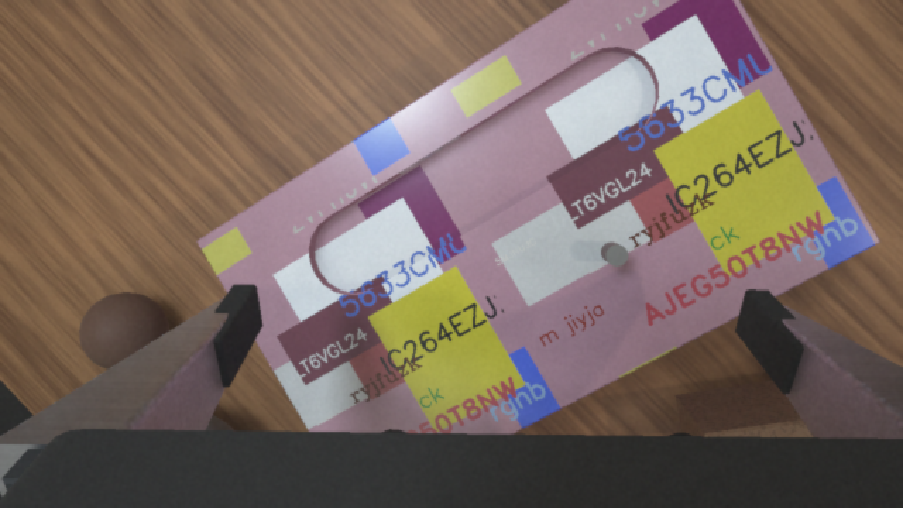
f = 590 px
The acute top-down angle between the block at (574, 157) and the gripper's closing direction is 31°.
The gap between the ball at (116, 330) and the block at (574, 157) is 5.0 centimetres.
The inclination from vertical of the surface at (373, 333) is 90°.
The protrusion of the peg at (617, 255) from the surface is 1.1 centimetres.
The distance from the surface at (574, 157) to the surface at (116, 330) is 17.0 centimetres.
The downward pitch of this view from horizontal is 81°.
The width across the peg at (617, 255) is 0.6 centimetres.
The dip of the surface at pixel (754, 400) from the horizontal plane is 90°.
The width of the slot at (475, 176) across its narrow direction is 2.4 centimetres.
